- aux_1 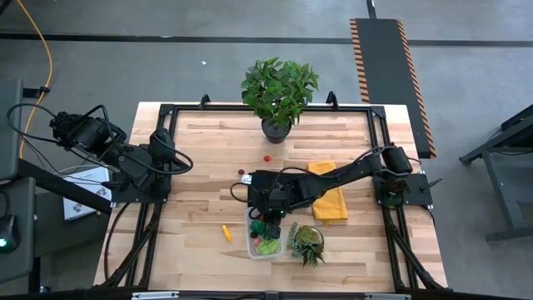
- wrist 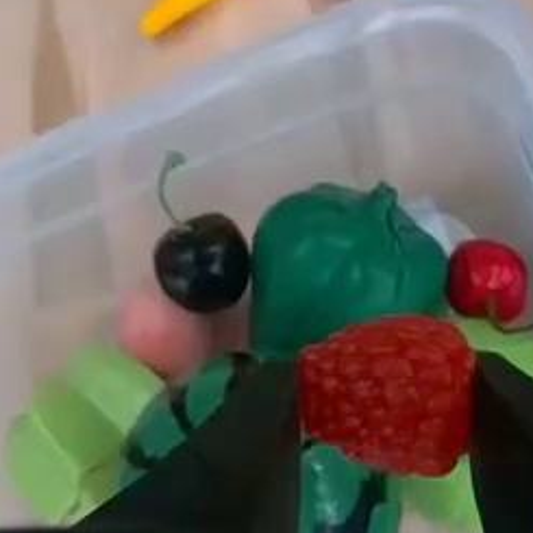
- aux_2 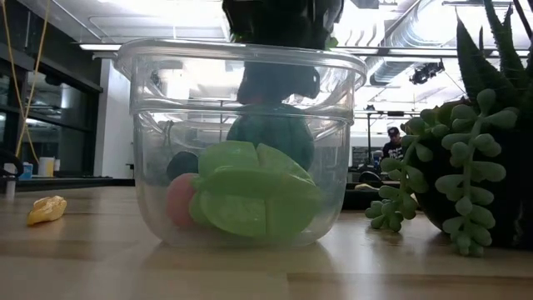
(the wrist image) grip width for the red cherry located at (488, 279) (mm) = 17
